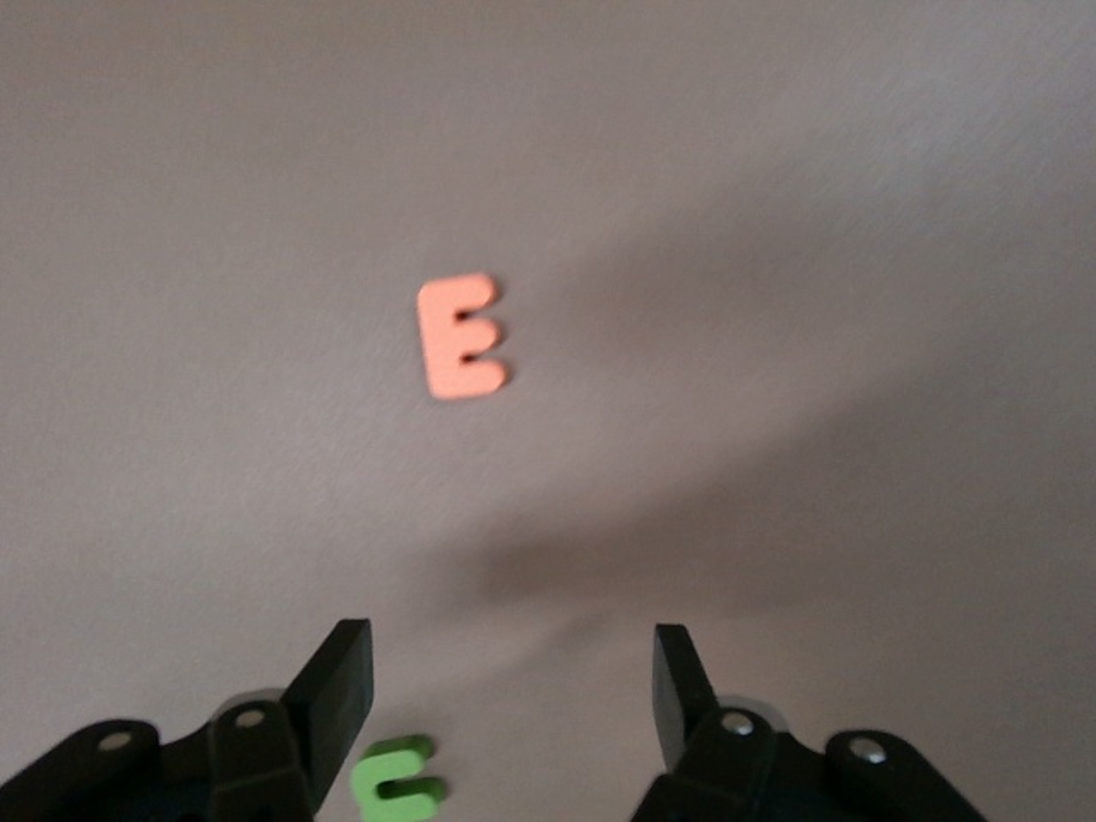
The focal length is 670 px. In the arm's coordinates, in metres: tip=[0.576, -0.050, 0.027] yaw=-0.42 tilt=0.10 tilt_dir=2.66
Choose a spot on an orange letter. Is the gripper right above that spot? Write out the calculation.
Orange letter: pixel (454, 338)
Going straight down, the gripper lands at: (529, 620)
Offset right in the image ≈ -0.017 m
Offset up in the image ≈ 0.082 m
Image right, in the arm's axes = (cos(yaw), sin(yaw)) = (cos(-0.42), sin(-0.42)) = (0.913, -0.408)
Image up, in the arm's axes = (-sin(yaw), cos(yaw)) = (0.408, 0.913)
Move = offset right × image right + offset up × image up = -0.017 × (0.913, -0.408) + 0.082 × (0.408, 0.913) = (0.018, 0.082) m
Target = tip + move = (0.576, -0.050) + (0.018, 0.082) = (0.594, 0.032) m
Distance to move = √(0.018² + 0.082²) = 0.084 m
Lined up (within 0.02 m)? 0.084 ≥ 0.02, so no
